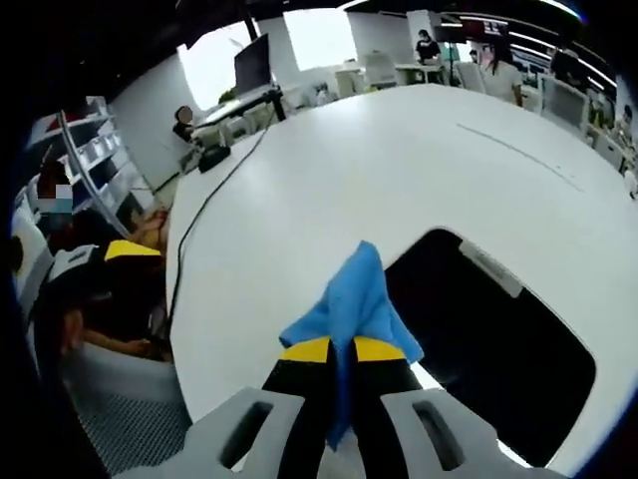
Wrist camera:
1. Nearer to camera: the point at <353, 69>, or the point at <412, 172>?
The point at <412, 172> is closer.
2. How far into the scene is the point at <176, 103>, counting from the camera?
It's 2534mm away.
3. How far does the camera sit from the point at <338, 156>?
Looks like 309mm.
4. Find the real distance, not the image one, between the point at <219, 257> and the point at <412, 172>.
Just about 254mm.
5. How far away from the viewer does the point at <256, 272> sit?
Its depth is about 190mm.
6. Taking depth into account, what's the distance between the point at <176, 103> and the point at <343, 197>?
Estimated: 4643mm.
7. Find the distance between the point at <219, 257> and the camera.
216mm.
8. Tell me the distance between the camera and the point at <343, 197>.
236mm or so.
